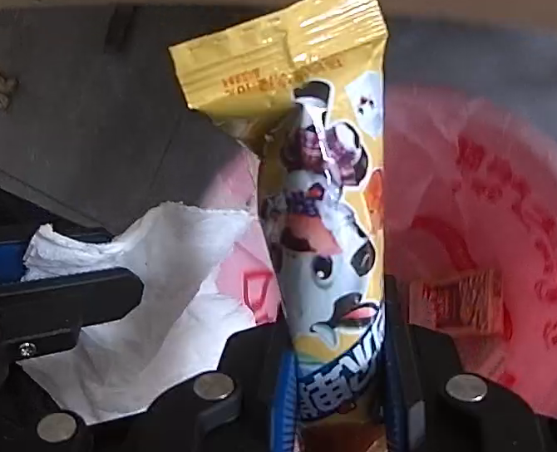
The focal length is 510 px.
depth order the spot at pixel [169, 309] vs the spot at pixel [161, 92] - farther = The spot at pixel [161, 92]
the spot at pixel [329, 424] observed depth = 10.0 centimetres
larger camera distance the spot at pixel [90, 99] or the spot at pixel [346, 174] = The spot at pixel [90, 99]
